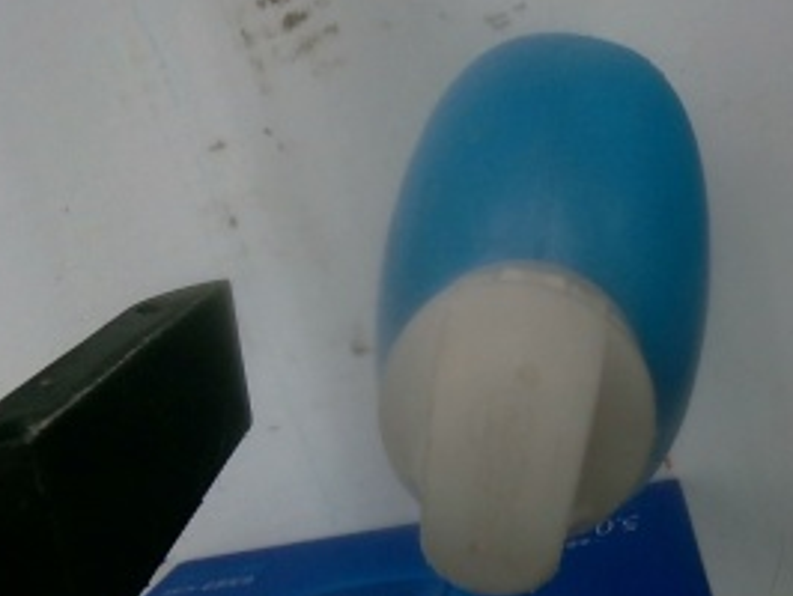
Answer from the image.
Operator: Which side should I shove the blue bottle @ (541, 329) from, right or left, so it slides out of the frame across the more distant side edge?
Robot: right
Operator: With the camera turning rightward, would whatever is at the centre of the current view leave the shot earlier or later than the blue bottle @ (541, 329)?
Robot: earlier
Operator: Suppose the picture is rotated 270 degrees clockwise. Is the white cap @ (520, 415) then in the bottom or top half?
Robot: top
